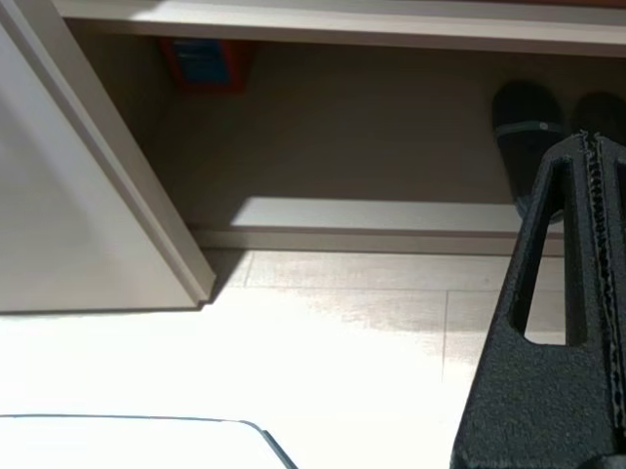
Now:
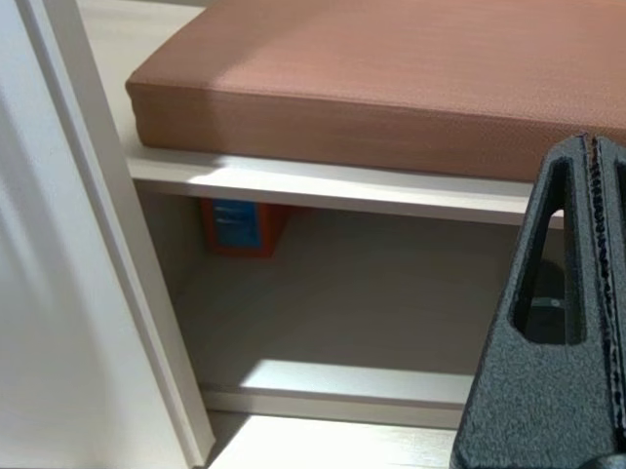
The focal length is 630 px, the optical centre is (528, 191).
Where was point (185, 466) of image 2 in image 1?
[191, 301]
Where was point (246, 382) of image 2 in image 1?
[237, 220]
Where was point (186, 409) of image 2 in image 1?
[180, 252]
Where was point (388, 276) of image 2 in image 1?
[369, 106]
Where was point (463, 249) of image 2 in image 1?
[445, 74]
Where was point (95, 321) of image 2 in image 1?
[63, 174]
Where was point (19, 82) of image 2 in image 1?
out of view
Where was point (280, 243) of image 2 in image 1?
[251, 76]
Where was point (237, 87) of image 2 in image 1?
out of view
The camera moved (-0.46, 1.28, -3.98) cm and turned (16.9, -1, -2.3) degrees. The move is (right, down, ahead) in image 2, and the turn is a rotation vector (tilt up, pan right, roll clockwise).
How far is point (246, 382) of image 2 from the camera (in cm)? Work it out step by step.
Match in image 1: (237, 220)
Lens distortion: small
Without the rotation = (237, 220) rotated by (-16.9, 1, 2.3) degrees = (229, 401)
Disparity in y = 401 - 382 = 19 px
Pixels from centre = 401 - 191 = 210 px
Depth = (focal length × move down - pixels from centre × move ahead) / disparity = (630 × 1.28 - 210 × (-3.98)) / 19 = (806.4 - (-835.8)) / 19 = 1642.2 / 19 = 86.4 cm
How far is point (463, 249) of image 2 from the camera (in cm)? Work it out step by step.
Match in image 1: (445, 74)
Lens distortion: small
Without the rotation = (445, 74) rotated by (-16.9, 1, 2.3) degrees = (458, 258)
Disparity in y = 258 - 249 = 9 px, too small to triangulate
Estimated depth ≈ 112.3 cm
